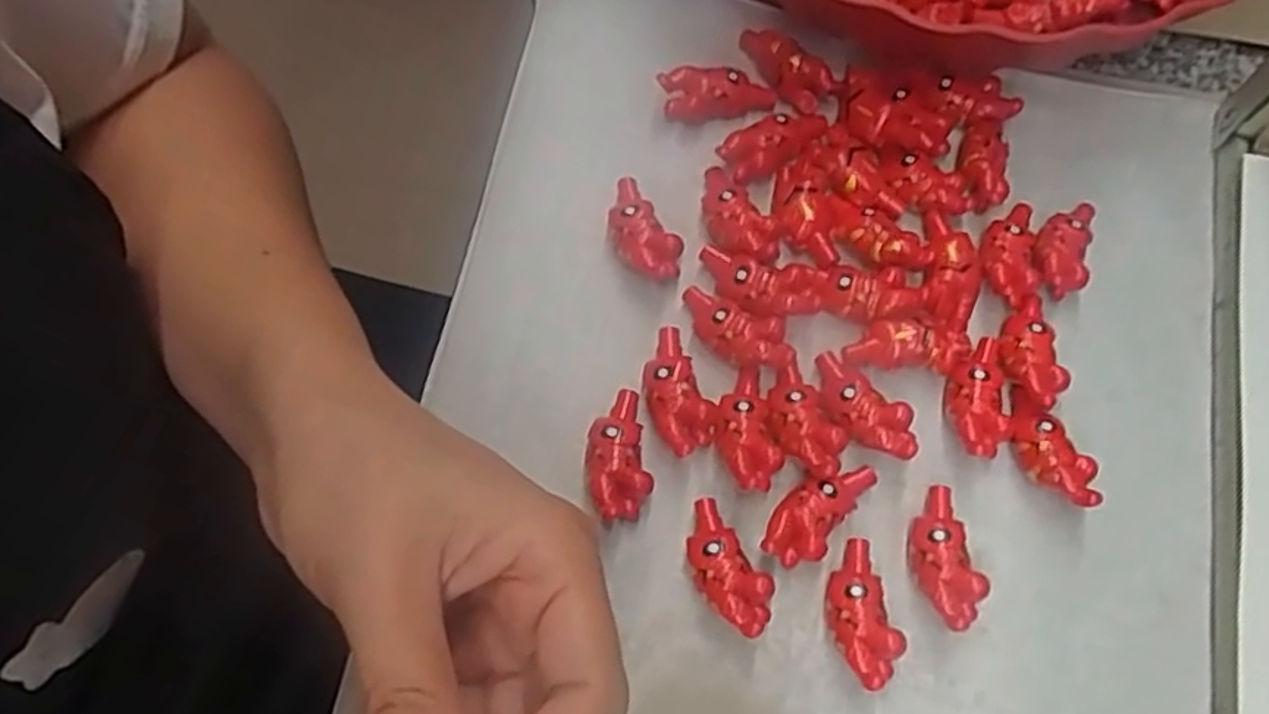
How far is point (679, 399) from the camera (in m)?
0.27
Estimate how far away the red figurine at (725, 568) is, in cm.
25.6
